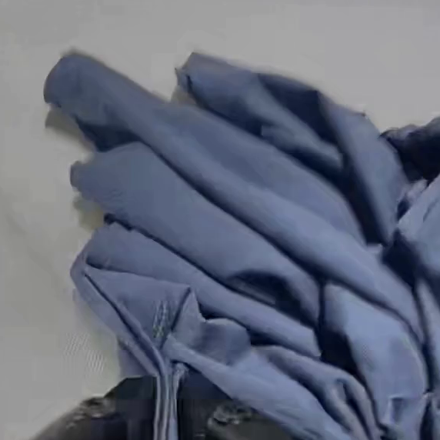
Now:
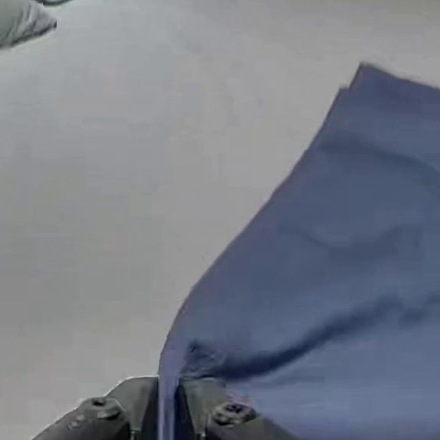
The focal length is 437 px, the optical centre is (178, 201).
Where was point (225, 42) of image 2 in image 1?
out of view
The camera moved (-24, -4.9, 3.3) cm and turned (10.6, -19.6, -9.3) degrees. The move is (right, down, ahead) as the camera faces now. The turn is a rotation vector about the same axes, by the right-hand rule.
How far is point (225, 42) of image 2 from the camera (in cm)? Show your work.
In image 1: out of view, so can't triangulate
Depth ≈ 51.7 cm
